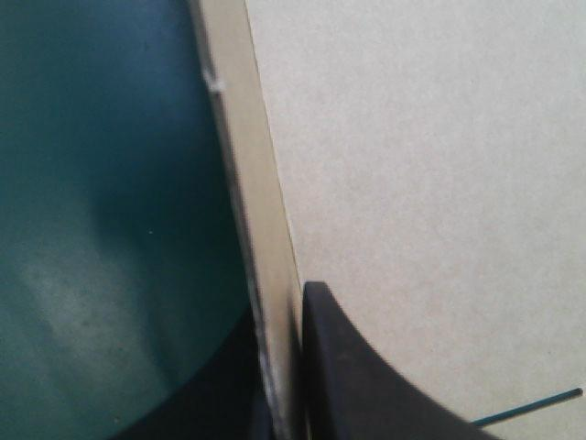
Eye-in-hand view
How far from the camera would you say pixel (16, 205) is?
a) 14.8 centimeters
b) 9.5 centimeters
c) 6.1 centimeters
a
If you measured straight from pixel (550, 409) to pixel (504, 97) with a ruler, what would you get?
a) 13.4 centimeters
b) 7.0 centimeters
a
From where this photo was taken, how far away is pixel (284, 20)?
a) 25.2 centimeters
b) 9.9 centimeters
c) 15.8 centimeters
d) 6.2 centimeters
c
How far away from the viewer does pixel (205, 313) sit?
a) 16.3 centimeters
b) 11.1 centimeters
a
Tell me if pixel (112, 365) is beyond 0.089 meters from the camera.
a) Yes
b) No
a
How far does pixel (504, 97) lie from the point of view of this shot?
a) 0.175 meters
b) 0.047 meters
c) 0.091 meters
a
